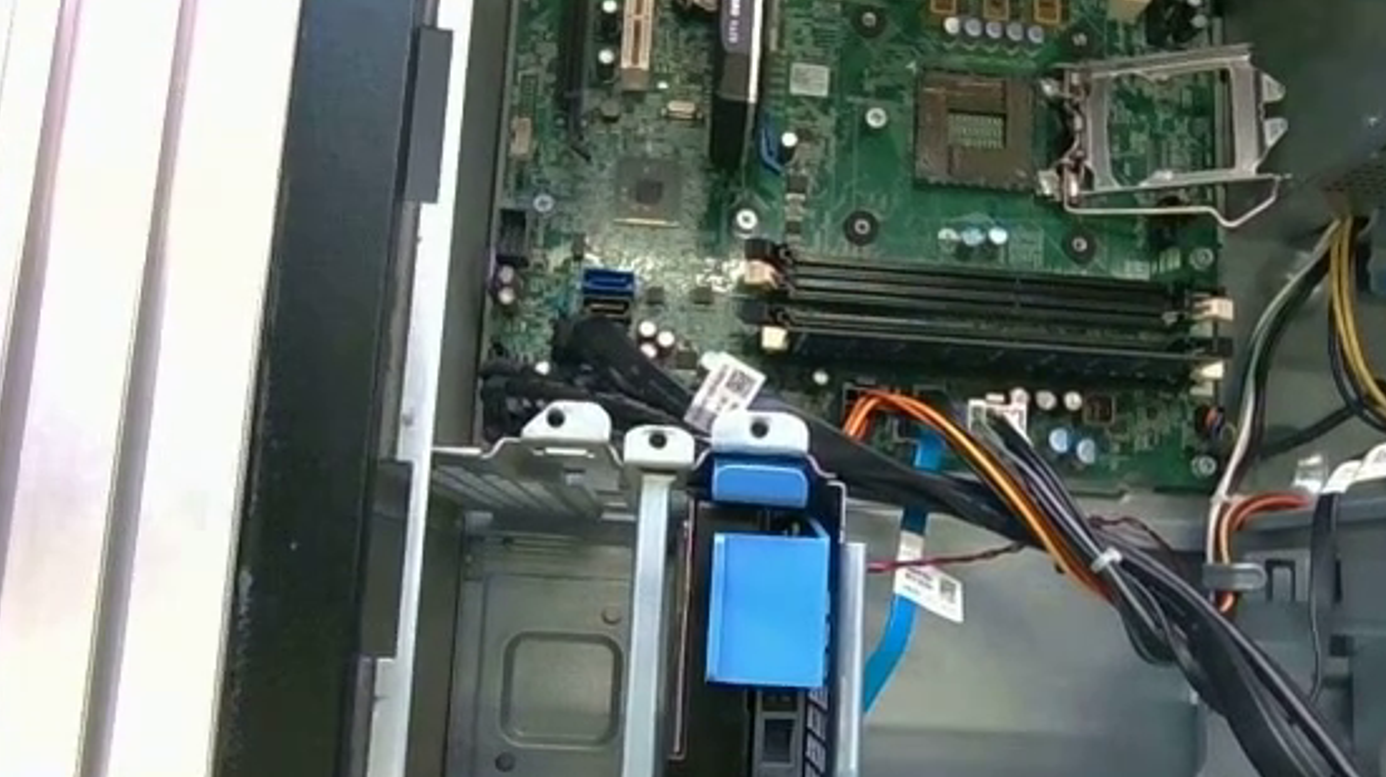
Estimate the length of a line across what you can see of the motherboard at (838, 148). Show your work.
Physical span ≈ 22.8 cm
Endpoints: (507, 123), (1200, 177)
Span in pixels = √((1200 − 507)² + (177 − 123)²) = 695 px
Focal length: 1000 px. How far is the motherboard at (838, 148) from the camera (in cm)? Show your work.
Distance from the camera = focal length × physical span ÷ span in pixels = 1000 × 22.8 ÷ 695 = 32.8 cm
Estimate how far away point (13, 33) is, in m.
0.338
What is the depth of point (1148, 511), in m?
0.337
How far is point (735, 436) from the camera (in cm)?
17.7
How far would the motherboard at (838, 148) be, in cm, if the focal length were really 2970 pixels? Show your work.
Distance from the camera = focal length × physical span ÷ span in pixels = 2970 × 22.8 ÷ 695 = 97.4 cm
